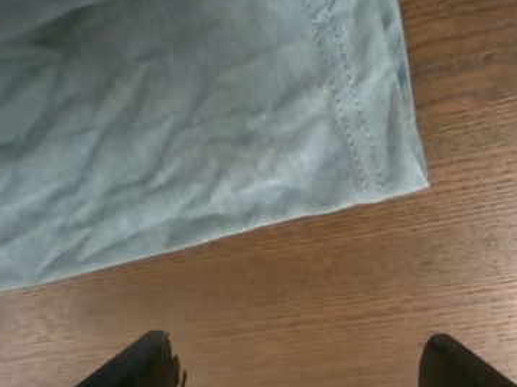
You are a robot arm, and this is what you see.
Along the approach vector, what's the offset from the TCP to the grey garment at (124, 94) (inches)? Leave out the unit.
3.7
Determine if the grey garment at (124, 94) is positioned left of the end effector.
Yes
